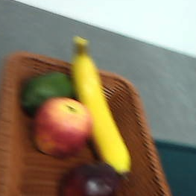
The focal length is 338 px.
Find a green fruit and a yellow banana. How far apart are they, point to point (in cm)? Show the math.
Green fruit: at (46, 88), depth ≈ 43.7 cm
Yellow banana: at (99, 118), depth ≈ 45.3 cm
Difference across the image ≈ 7.6 cm
Depth difference = 45.3 − 43.7 = 1.6 cm
Distance = √(difference across the image² + depth difference²) = √(7.6² + 1.6²) = 7.8 cm
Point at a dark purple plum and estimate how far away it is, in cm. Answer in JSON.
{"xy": [88, 189], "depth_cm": 35.2}
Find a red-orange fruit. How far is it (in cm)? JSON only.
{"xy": [61, 124], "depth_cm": 39.0}
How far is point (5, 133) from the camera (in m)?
0.357
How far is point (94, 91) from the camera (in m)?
0.467
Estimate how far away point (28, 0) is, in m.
0.689
